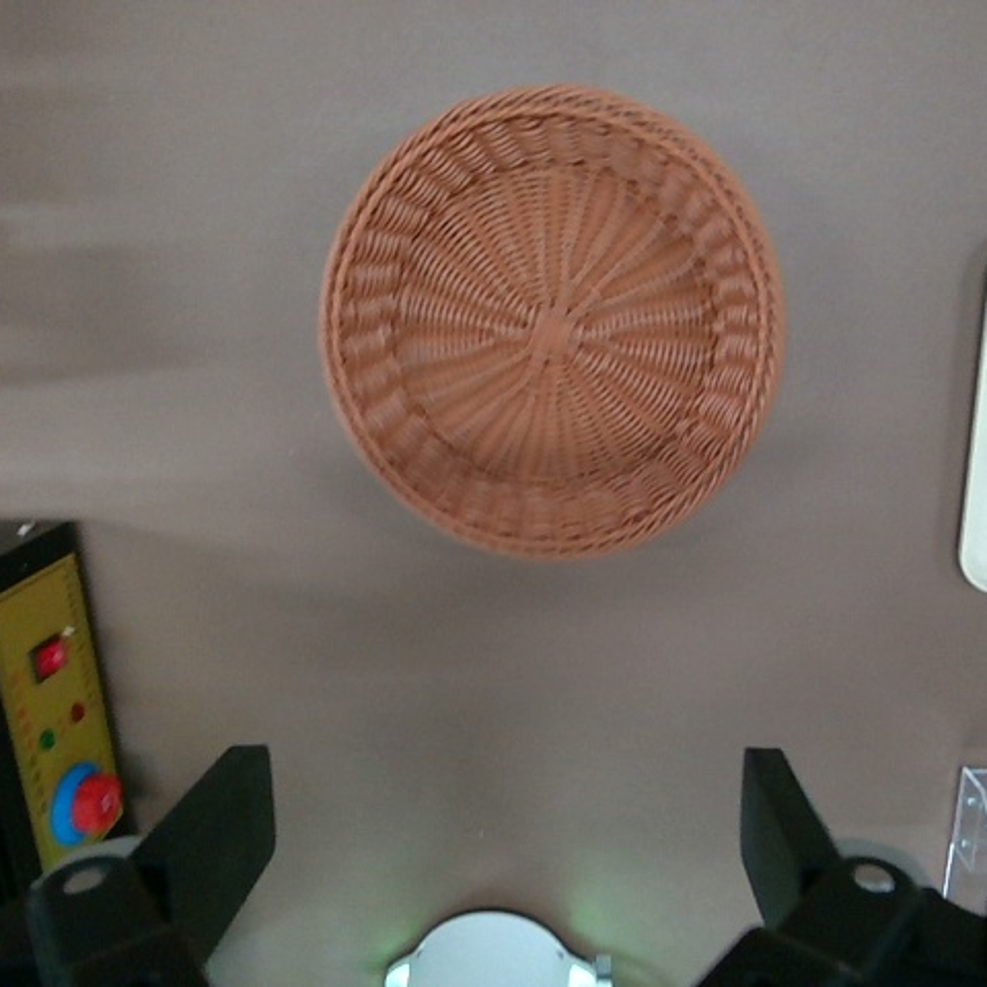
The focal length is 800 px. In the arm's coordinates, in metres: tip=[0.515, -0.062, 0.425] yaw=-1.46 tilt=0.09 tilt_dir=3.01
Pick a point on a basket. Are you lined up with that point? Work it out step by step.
Basket: pixel (556, 323)
Spot straight below the gripper: (565, 428)
Error right in the image ≈ -0.005 m
Error up in the image ≈ 0.073 m
Image right, in the arm's axes = (cos(yaw), sin(yaw)) = (cos(-1.46), sin(-1.46)) = (0.111, -0.994)
Image up, in the arm's axes = (-sin(yaw), cos(yaw)) = (0.994, 0.111)
Move = error right × image right + error up × image up = -0.005 × (0.111, -0.994) + 0.073 × (0.994, 0.111) = (0.072, 0.013) m
Goal = tip + move = (0.515, -0.062) + (0.072, 0.013) = (0.587, -0.049) m
Distance to move = √(0.072² + 0.013²) = 0.073 m
Lined up (within 0.02 m)? 0.073 ≥ 0.02, so no
